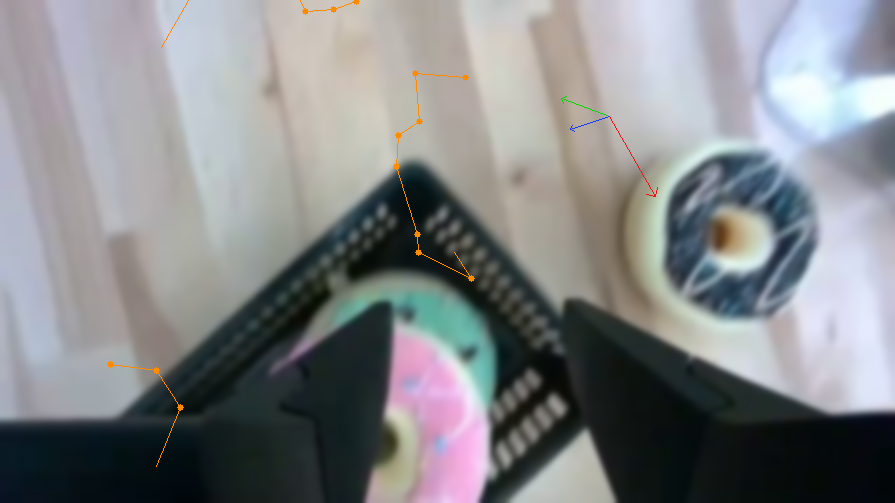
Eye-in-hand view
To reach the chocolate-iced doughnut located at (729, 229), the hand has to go right.
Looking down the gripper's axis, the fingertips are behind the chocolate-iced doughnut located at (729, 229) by 85 millimetres.
